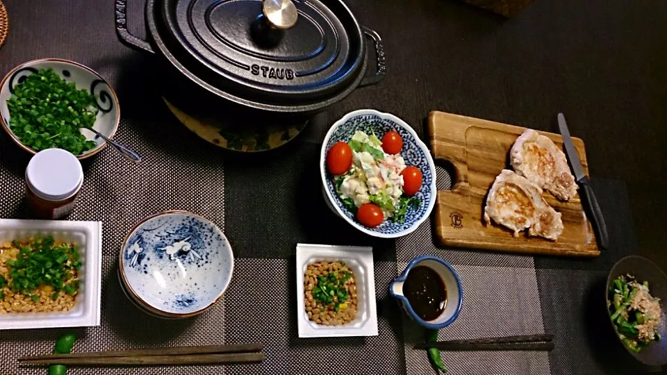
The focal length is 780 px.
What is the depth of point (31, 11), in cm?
82.0
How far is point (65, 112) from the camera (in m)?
0.754
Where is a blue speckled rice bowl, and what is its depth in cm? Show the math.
Location: (176, 264)
Opposite edges: (119, 271), (233, 258)
Size in pixels = sqrt((233 - 119)**2 + (271 - 258)**2) = 115 px
Physical size ~ 11.3 cm
Distance = focal length * physical size / size in pixels = 780 * 11.3 / 115 = 76.6 cm
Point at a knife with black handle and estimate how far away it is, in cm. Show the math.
Location: (584, 185)
Opposite edges: (558, 114), (606, 248)
Size in pixels = sqrt((606 - 558)**2 + (248 - 114)**2) = 142 px
Physical size ~ 18.4 cm
Distance = focal length * physical size / size in pixels = 780 * 18.4 / 142 = 101.1 cm
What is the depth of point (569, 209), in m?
1.007
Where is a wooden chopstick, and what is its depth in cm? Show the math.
Location: (155, 351)
Opposite edges: (18, 360), (262, 347)
Size in pixels = sqrt((262 - 18)**2 + (360 - 347)**2) = 244 px
Physical size ~ 23.7 cm
Distance = focal length * physical size / size in pixels = 780 * 23.7 / 244 = 75.8 cm
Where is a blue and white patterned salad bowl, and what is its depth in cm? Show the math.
Location: (408, 155)
Opposite edges: (349, 113), (415, 228)
Size in pixels = sqrt((415 - 349)**2 + (228 - 113)**2) = 133 px
Physical size ~ 14.8 cm
Distance = focal length * physical size / size in pixels = 780 * 14.8 / 133 = 86.8 cm
